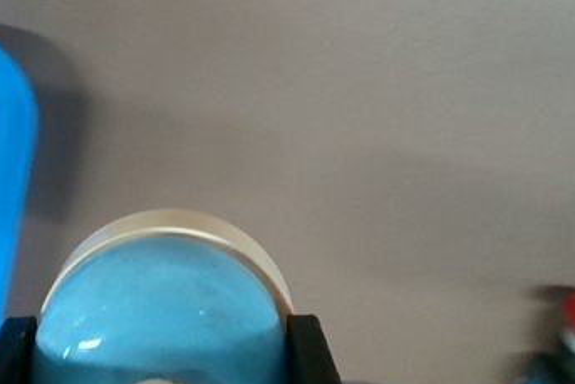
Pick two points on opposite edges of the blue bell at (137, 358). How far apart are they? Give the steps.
Physical size ≈ 5.3 cm
Edges: (34, 358), (287, 358)
Size in the image = 287 - 34 = 253 px
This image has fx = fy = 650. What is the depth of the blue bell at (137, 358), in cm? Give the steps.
Distance from the camera = focal length × physical size / size in the image = 650 × 5.3 / 253 = 13.6 cm
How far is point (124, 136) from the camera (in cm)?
29.8
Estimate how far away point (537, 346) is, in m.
0.31
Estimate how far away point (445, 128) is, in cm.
28.7
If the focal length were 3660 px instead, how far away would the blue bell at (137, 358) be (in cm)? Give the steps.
Distance from the camera = focal length × physical size / size in the image = 3660 × 5.3 / 253 = 76.7 cm
